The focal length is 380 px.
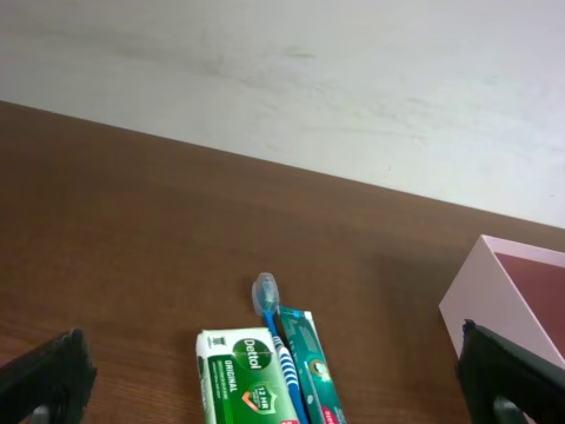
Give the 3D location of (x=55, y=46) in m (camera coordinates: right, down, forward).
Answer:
(-0.342, -0.250, 0.569)

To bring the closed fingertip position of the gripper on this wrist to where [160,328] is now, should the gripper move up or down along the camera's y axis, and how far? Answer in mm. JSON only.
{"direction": "down", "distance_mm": 58}

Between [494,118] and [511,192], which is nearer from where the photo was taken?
[494,118]

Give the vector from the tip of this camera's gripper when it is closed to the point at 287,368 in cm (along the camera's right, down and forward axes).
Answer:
(0.6, 8.0, 18.3)

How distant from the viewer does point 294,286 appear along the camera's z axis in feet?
1.248

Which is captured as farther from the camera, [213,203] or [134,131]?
[134,131]

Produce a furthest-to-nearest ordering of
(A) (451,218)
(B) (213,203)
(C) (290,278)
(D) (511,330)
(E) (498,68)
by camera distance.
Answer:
(A) (451,218), (E) (498,68), (B) (213,203), (C) (290,278), (D) (511,330)

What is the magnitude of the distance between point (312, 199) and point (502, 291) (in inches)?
11.28

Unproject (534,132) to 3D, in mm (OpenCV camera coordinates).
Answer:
(377, -119, 569)

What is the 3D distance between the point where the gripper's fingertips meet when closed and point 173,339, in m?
0.226

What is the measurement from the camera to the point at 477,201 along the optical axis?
2.076ft

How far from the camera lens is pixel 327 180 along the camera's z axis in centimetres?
61.1

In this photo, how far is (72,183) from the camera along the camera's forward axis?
45.4 cm

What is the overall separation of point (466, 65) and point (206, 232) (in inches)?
16.69

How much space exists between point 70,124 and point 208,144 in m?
0.217

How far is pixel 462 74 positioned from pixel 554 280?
31.3 cm

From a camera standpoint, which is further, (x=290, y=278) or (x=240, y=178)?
(x=240, y=178)

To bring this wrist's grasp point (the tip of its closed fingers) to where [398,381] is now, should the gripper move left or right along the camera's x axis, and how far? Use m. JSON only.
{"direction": "right", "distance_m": 0.096}

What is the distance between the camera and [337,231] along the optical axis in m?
0.487

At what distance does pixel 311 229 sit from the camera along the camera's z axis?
0.479 metres

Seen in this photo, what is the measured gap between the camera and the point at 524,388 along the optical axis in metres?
0.071

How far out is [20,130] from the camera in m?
0.541

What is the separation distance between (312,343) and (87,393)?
0.230 m

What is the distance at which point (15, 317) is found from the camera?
0.281 metres

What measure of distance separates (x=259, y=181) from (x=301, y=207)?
0.265 ft

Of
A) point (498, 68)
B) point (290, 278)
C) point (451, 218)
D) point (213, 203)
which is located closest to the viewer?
point (290, 278)

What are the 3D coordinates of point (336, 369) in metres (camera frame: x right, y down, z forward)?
(0.043, 0.126, 0.305)
